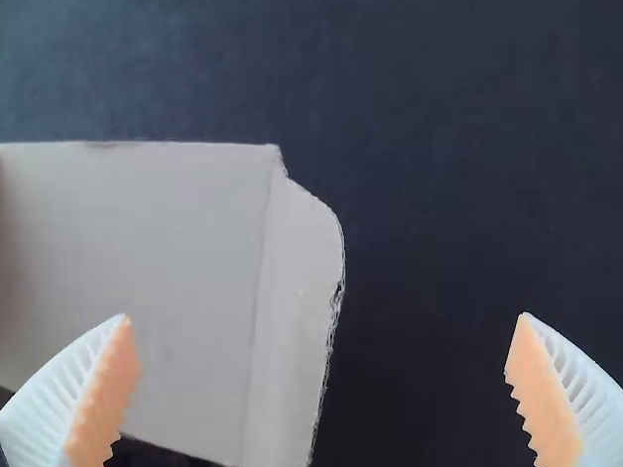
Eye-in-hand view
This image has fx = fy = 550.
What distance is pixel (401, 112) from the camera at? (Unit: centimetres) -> 34.2 centimetres.
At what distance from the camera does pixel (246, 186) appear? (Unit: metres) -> 0.207 metres.
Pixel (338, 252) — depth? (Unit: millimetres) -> 123 millimetres.
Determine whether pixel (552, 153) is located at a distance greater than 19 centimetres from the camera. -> Yes.
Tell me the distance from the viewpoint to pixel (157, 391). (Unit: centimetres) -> 20.3 centimetres.
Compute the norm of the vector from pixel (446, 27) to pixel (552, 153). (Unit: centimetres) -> 12.3 centimetres.
